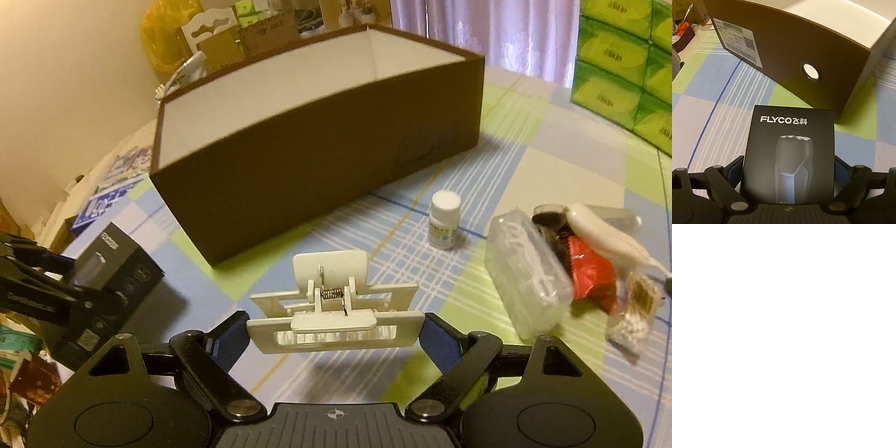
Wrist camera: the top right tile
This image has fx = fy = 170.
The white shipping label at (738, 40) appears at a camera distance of 21.4 cm.
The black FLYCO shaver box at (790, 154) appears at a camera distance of 13.3 cm.
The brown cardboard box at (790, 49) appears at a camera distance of 15.6 cm.
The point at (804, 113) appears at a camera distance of 15.2 cm.
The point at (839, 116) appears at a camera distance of 18.3 cm.
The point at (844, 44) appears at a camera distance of 10.7 cm.
